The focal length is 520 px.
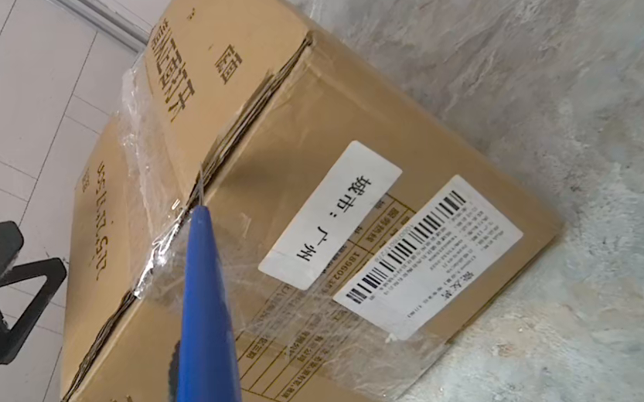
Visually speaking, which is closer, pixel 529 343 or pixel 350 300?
pixel 350 300

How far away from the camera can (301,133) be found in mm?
213

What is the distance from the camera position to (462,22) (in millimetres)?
435

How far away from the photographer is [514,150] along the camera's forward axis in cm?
35.0

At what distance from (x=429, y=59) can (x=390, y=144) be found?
0.771 feet

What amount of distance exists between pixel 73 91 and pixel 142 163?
638 millimetres

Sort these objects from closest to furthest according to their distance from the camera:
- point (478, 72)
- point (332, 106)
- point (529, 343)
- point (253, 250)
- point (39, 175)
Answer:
point (332, 106) < point (253, 250) < point (529, 343) < point (478, 72) < point (39, 175)

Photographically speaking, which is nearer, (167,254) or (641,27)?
(167,254)

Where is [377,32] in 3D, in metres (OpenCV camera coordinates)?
(0.043, -0.143, 0.513)

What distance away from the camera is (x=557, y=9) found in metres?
0.376

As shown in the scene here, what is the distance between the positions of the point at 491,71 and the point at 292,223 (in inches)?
8.68

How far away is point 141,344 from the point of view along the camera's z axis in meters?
0.237

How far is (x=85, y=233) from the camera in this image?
0.328 meters

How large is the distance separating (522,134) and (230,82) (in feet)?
0.664

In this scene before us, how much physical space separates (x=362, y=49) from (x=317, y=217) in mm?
320

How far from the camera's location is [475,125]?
0.380 m

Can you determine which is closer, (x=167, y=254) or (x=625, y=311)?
(x=167, y=254)

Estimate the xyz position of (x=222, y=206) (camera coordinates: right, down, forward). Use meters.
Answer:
(-0.044, 0.003, 0.216)

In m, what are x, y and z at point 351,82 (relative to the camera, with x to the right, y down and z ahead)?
(0.008, -0.042, 0.210)

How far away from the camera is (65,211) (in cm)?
75.8

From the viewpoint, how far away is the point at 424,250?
26.8cm

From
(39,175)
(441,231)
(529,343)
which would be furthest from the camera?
(39,175)

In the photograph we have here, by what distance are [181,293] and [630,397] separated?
19.7 cm
